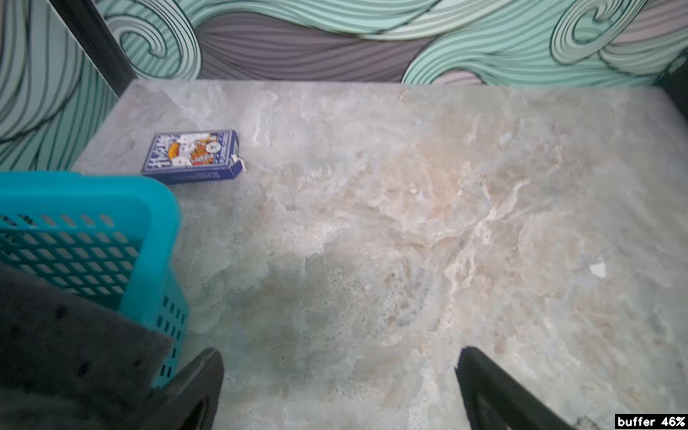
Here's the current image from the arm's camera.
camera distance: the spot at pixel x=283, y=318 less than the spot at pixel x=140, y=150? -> Yes
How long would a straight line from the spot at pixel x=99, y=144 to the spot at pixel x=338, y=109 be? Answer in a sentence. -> It's about 30.6 centimetres.
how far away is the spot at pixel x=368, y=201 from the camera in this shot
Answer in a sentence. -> That's 26.3 centimetres.
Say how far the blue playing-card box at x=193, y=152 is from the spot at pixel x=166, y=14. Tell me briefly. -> Looks like 22.0 centimetres.
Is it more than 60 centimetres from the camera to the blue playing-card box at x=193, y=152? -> No
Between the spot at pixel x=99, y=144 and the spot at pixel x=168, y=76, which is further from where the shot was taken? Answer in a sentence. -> My answer is the spot at pixel x=168, y=76.
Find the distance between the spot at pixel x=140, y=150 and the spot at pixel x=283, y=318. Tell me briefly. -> Just about 26.8 centimetres.
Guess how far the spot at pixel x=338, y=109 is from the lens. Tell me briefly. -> 34.6 centimetres.
